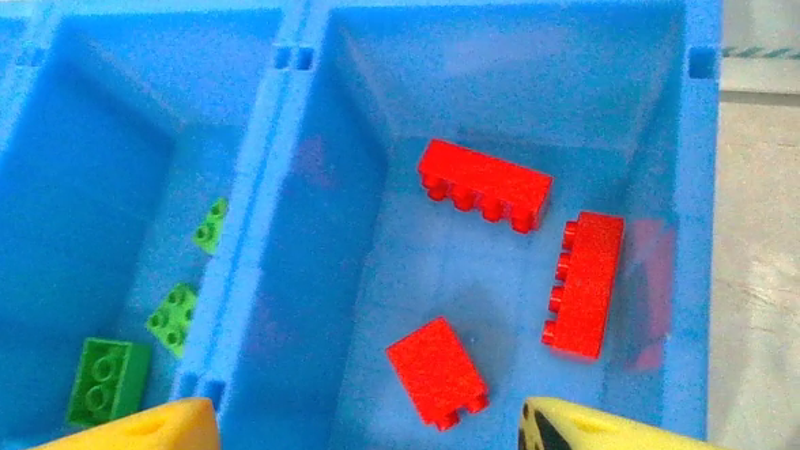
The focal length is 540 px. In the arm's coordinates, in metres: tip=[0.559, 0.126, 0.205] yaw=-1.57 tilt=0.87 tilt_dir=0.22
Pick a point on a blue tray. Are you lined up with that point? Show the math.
Blue tray: pixel (293, 104)
Going straight down, the gripper lands at: (461, 433)
Gap right in the picture ≈ -0.047 m
Gap up in the picture ≈ 0.122 m
Picture right, in the arm's axes = (cos(yaw), sin(yaw)) = (cos(-1.57), sin(-1.57)) = (0.001, -1.000)
Picture up, in the arm's axes = (-sin(yaw), cos(yaw)) = (1.000, 0.001)
Move = gap right * picture right + gap up * picture up = -0.047 * (0.001, -1.000) + 0.122 * (1.000, 0.001) = (0.122, 0.047) m
New position = tip + move = (0.559, 0.126) + (0.122, 0.047) = (0.681, 0.173) m
Length of the move = sqrt(0.122^2 + 0.047^2) = 0.131 m
Lined up (within 0.02 m)? 0.131 >= 0.02, so no
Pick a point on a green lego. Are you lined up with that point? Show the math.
Green lego: pixel (112, 369)
Going straight down, the gripper lands at: (461, 433)
Gap right in the picture ≈ -0.191 m
Gap up in the picture ≈ 0.035 m
Picture right, in the arm's axes = (cos(yaw), sin(yaw)) = (cos(-1.57), sin(-1.57)) = (0.001, -1.000)
Picture up, in the arm's axes = (-sin(yaw), cos(yaw)) = (1.000, 0.001)
Move = gap right * picture right + gap up * picture up = -0.191 * (0.001, -1.000) + 0.035 * (1.000, 0.001) = (0.035, 0.191) m
New position = tip + move = (0.559, 0.126) + (0.035, 0.191) = (0.594, 0.317) m
Length of the move = sqrt(0.035^2 + 0.191^2) = 0.194 m
Lined up (within 0.02 m)? 0.194 >= 0.02, so no
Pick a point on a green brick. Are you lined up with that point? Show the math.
Green brick: pixel (169, 324)
Going straight down, the gripper lands at: (461, 433)
Gap right in the picture ≈ -0.157 m
Gap up in the picture ≈ 0.059 m
Picture right, in the arm's axes = (cos(yaw), sin(yaw)) = (cos(-1.57), sin(-1.57)) = (0.001, -1.000)
Picture up, in the arm's axes = (-sin(yaw), cos(yaw)) = (1.000, 0.001)
Move = gap right * picture right + gap up * picture up = -0.157 * (0.001, -1.000) + 0.059 * (1.000, 0.001) = (0.059, 0.157) m
New position = tip + move = (0.559, 0.126) + (0.059, 0.157) = (0.618, 0.283) m
Length of the move = sqrt(0.059^2 + 0.157^2) = 0.168 m
Lined up (within 0.02 m)? 0.168 >= 0.02, so no
